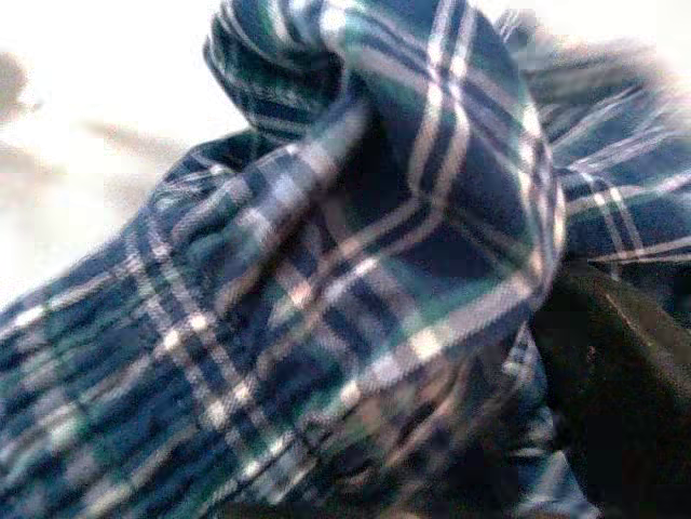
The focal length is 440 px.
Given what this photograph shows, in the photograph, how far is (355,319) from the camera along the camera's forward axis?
68mm

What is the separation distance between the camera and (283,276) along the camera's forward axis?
0.071 m

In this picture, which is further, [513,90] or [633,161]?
[633,161]

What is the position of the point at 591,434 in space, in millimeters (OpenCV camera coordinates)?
(39, 29, 69)

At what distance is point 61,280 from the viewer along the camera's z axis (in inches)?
3.28

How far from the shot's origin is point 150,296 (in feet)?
0.262

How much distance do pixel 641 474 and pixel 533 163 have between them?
46 millimetres

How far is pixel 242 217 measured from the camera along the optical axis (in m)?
0.072

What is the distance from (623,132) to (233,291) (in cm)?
8.7

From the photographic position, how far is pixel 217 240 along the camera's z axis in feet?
0.242

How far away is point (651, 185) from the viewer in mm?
81

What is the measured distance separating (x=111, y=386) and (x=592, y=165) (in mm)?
102

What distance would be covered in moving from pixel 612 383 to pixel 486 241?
0.091 ft

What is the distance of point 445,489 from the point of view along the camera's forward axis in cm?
7.7

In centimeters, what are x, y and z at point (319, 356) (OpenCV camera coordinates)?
(-0.4, 1.6, 6.9)

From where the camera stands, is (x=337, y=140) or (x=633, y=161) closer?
(x=337, y=140)

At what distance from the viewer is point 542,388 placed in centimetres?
7.4

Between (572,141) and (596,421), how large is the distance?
0.062m

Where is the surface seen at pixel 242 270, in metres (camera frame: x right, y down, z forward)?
(-0.016, 0.003, 0.071)
